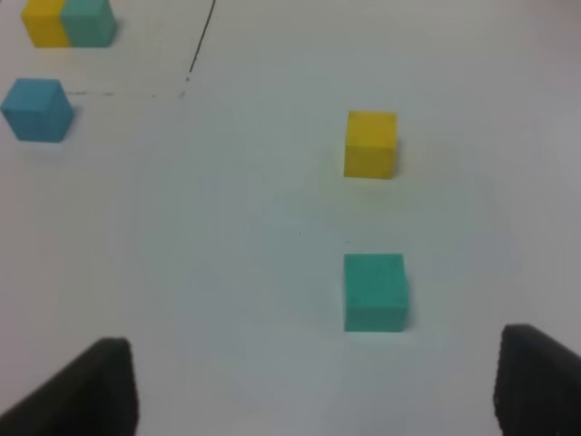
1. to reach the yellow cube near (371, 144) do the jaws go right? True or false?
True
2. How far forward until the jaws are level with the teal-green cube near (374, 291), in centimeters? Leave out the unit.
21.6
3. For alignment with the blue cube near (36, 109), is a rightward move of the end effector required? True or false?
False
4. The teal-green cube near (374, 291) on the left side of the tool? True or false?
False
